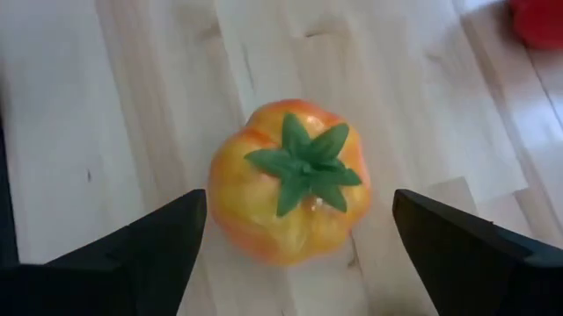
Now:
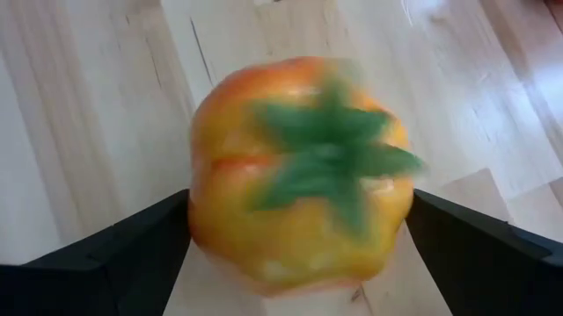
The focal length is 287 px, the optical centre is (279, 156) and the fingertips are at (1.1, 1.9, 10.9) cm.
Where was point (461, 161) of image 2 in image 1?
[443, 169]
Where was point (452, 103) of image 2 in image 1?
[439, 124]
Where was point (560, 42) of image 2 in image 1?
[535, 83]
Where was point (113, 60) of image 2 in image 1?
[185, 72]
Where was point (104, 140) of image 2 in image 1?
[175, 128]
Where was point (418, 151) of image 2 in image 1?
[408, 158]
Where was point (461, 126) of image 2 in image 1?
[444, 143]
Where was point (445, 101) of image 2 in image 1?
[434, 122]
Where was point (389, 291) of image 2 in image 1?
[376, 260]
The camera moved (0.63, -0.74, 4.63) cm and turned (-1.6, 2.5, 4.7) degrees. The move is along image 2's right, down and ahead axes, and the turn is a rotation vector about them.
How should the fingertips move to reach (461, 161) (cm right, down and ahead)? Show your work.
In image 1: (443, 169)
Lens distortion: small
With the camera's turn undone = (443, 169) rotated by (1.6, -2.5, -4.7) degrees = (427, 148)
Shift in x = 427 - 461 = -34 px
Pixels from centre = 427 - 279 = 148 px
Depth = (focal length * move right - pixels from centre * move ahead) / shift = (287 * 0.63 - 148 * 4.63) / (-34) = (180.81 - 685.24) / (-34) = -504.43 / (-34) = 14.8 cm
Right of the camera = (x - centre x) * depth / focal length = (461 - 279) * 14.8 / 287 = 9.4 cm
Down from the camera = (y - centre y) * depth / focal length = (161 - 156) * 14.8 / 287 = 0.3 cm
Offset = (right, down, depth) - fingertips = (9.4, 0.3, 14.8) - (1.1, 1.9, 10.9) = (8.3, -1.6, 3.9) cm
Would the fingertips close on that exact spot? no
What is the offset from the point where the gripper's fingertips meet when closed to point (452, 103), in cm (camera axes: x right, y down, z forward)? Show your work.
In image 1: (439, 124)
Lens distortion: small
With the camera's turn undone = (439, 124) rotated by (1.6, -2.5, -4.7) degrees = (420, 104)
Shift in x = 420 - 452 = -32 px
Pixels from centre = 420 - 279 = 141 px
Depth = (focal length * move right - pixels from centre * move ahead) / shift = (287 * 0.63 - 141 * 4.63) / (-32) = (180.81 - 652.83) / (-32) = -472.02 / (-32) = 14.8 cm
Right of the camera = (x - centre x) * depth / focal length = (452 - 279) * 14.8 / 287 = 8.9 cm
Down from the camera = (y - centre y) * depth / focal length = (103 - 156) * 14.8 / 287 = -2.7 cm
Offset = (right, down, depth) - fingertips = (8.9, -2.7, 14.8) - (1.1, 1.9, 10.9) = (7.8, -4.6, 3.9) cm
Would the fingertips close on that exact spot? no
